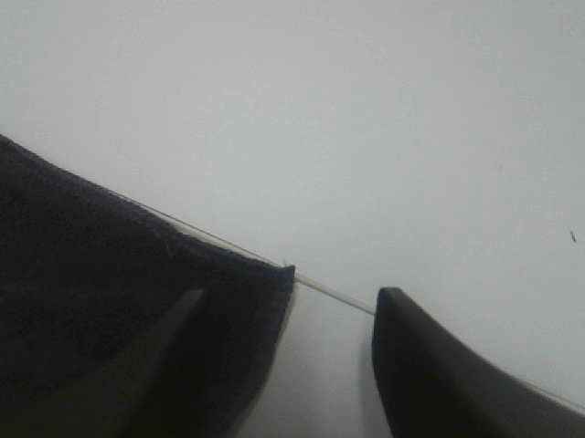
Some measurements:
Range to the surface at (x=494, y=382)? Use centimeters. Approximately 7.6 cm.
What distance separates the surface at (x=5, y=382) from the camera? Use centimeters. 11.8 cm from the camera.
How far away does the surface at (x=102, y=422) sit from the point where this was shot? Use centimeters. Looks like 6.2 cm.
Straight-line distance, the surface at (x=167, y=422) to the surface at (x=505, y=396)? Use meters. 0.056 m
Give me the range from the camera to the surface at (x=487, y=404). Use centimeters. 6.9 cm, roughly.
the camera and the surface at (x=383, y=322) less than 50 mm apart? No.
